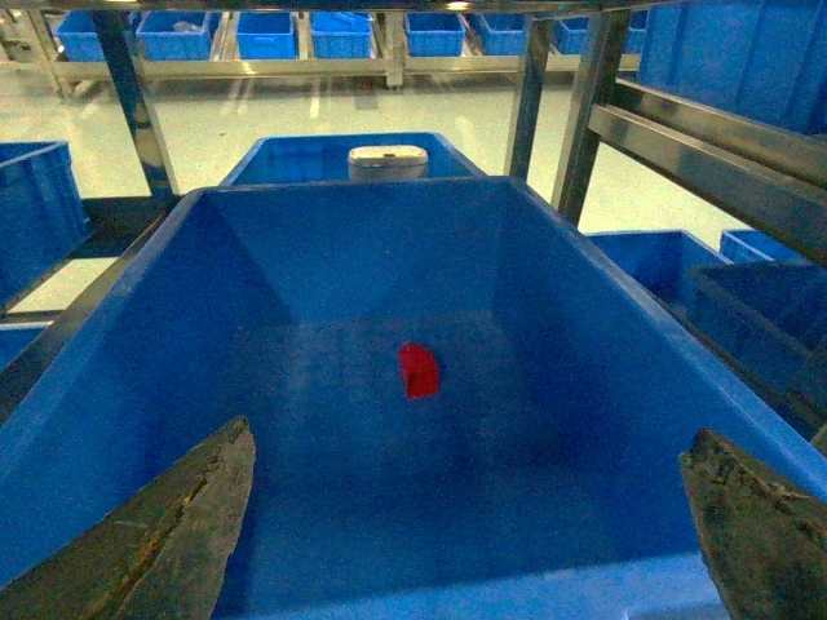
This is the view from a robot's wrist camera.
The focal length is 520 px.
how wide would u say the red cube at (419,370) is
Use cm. 4.0 cm
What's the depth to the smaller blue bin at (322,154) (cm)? 97.0 cm
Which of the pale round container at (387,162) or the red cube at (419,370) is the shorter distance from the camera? the red cube
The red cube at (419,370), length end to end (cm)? 5.6 cm
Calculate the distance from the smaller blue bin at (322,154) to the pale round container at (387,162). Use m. 0.189 m
